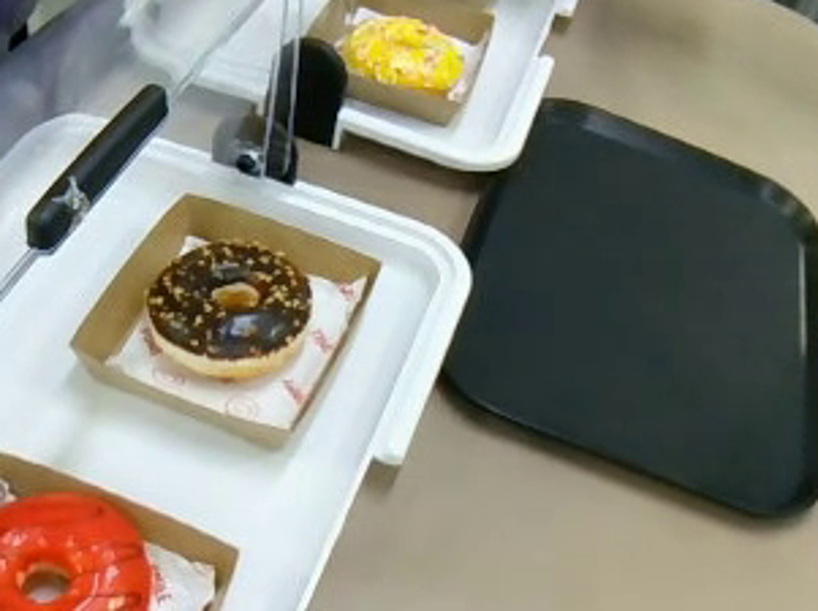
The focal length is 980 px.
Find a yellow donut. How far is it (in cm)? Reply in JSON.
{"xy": [392, 50], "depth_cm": 71.2}
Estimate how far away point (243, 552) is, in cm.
47.9
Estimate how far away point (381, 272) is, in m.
0.595
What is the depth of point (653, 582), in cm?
49.5
